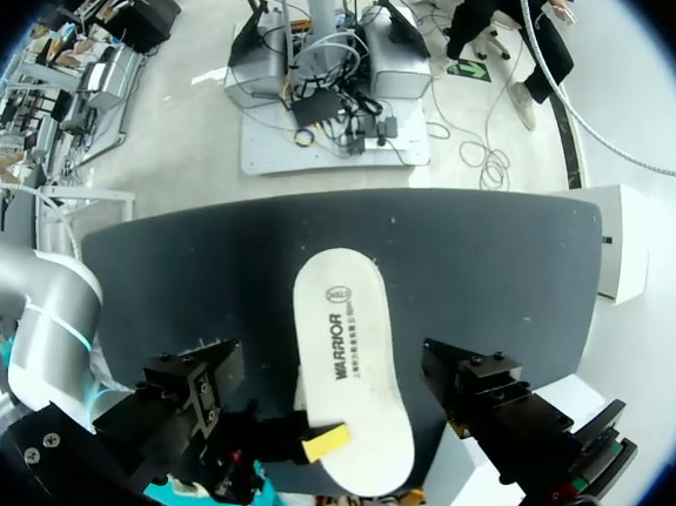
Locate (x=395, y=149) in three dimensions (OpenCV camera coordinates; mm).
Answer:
(235, -419, 931)

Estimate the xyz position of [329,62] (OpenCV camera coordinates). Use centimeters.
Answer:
(-2.6, -78.2, 80.1)

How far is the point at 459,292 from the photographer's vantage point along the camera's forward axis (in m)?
0.330

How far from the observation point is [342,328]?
0.170 meters

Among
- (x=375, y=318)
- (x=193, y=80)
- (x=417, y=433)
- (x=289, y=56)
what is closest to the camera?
(x=375, y=318)

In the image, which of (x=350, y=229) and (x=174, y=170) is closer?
(x=350, y=229)

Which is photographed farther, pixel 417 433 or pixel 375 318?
pixel 417 433

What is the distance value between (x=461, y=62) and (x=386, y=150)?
32.97 inches

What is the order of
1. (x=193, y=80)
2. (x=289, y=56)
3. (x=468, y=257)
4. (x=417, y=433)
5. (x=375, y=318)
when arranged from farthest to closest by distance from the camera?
(x=193, y=80) > (x=289, y=56) > (x=417, y=433) > (x=468, y=257) > (x=375, y=318)

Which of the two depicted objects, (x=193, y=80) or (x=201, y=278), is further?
(x=193, y=80)

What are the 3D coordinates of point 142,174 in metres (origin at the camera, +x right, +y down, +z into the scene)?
(-1.110, -0.460, 1.045)

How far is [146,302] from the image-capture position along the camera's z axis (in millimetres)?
349

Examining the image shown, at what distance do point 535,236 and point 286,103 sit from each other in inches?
37.86

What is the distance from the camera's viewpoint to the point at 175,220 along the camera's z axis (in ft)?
1.093

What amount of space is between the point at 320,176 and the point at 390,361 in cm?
97.1

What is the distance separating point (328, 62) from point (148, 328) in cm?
107.6

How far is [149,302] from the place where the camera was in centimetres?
34.9

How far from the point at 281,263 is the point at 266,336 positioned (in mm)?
114

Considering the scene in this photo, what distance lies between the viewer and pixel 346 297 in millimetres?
170

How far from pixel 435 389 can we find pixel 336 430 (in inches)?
4.57

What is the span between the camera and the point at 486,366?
6.2 cm

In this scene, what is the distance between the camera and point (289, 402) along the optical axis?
1.176 feet

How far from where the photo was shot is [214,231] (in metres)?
0.333
